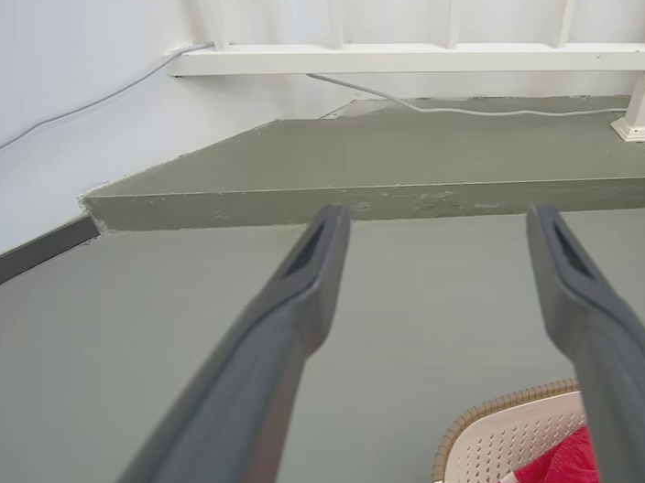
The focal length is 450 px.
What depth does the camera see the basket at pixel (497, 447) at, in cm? 40.4 centimetres.
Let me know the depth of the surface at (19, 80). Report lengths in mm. 660 millimetres.
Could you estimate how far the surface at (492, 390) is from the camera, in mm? 545 millimetres.
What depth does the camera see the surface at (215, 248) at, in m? 0.793 metres.
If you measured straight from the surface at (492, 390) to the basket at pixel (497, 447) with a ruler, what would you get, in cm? 15.0 centimetres.
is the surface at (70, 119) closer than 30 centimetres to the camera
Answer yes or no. No.
